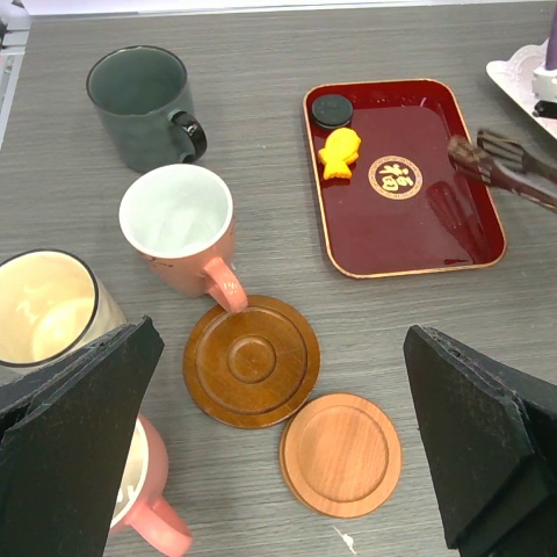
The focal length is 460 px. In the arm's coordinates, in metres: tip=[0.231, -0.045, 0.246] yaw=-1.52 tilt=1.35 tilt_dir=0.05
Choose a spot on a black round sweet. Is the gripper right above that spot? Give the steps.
Black round sweet: at (331, 109)
Going straight down, the gripper lands at: (281, 437)
Offset right in the image ≈ 0.053 m
Offset up in the image ≈ 0.335 m
Image right, in the arm's axes = (cos(yaw), sin(yaw)) = (cos(-1.52), sin(-1.52)) = (0.051, -0.999)
Image up, in the arm's axes = (-sin(yaw), cos(yaw)) = (0.999, 0.051)
Move = offset right × image right + offset up × image up = 0.053 × (0.051, -0.999) + 0.335 × (0.999, 0.051) = (0.337, -0.036) m
Goal = tip + move = (0.231, -0.045) + (0.337, -0.036) = (0.568, -0.081) m
Length of the move = √(0.337² + (-0.036)²) = 0.339 m
Lined up (within 0.02 m)? 0.339 ≥ 0.02, so no
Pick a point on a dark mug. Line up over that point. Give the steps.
Dark mug: at (138, 84)
Going straight down, the gripper lands at: (281, 437)
Offset right in the image ≈ -0.140 m
Offset up in the image ≈ 0.323 m
Image right, in the arm's axes = (cos(yaw), sin(yaw)) = (cos(-1.52), sin(-1.52)) = (0.051, -0.999)
Image up, in the arm's axes = (-sin(yaw), cos(yaw)) = (0.999, 0.051)
Move = offset right × image right + offset up × image up = -0.140 × (0.051, -0.999) + 0.323 × (0.999, 0.051) = (0.316, 0.156) m
Goal = tip + move = (0.231, -0.045) + (0.316, 0.156) = (0.547, 0.111) m
Length of the move = √(0.316² + 0.156²) = 0.352 m
Lined up already (within 0.02 m)? 0.352 ≥ 0.02, so no
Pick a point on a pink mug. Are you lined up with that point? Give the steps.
Pink mug: at (176, 221)
Going straight down, the gripper lands at: (281, 437)
Offset right in the image ≈ -0.088 m
Offset up in the image ≈ 0.168 m
Image right, in the arm's axes = (cos(yaw), sin(yaw)) = (cos(-1.52), sin(-1.52)) = (0.051, -0.999)
Image up, in the arm's axes = (-sin(yaw), cos(yaw)) = (0.999, 0.051)
Move = offset right × image right + offset up × image up = -0.088 × (0.051, -0.999) + 0.168 × (0.999, 0.051) = (0.163, 0.096) m
Goal = tip + move = (0.231, -0.045) + (0.163, 0.096) = (0.394, 0.051) m
Length of the move = √(0.163² + 0.096²) = 0.189 m
Lined up (within 0.02 m)? 0.189 ≥ 0.02, so no
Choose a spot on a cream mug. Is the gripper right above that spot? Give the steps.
Cream mug: at (40, 306)
Going straight down, the gripper lands at: (281, 437)
Offset right in the image ≈ -0.190 m
Offset up in the image ≈ 0.094 m
Image right, in the arm's axes = (cos(yaw), sin(yaw)) = (cos(-1.52), sin(-1.52)) = (0.051, -0.999)
Image up, in the arm's axes = (-sin(yaw), cos(yaw)) = (0.999, 0.051)
Move = offset right × image right + offset up × image up = -0.190 × (0.051, -0.999) + 0.094 × (0.999, 0.051) = (0.084, 0.195) m
Goal = tip + move = (0.231, -0.045) + (0.084, 0.195) = (0.315, 0.150) m
Length of the move = √(0.084² + 0.195²) = 0.212 m
Lined up (within 0.02 m)? 0.212 ≥ 0.02, so no
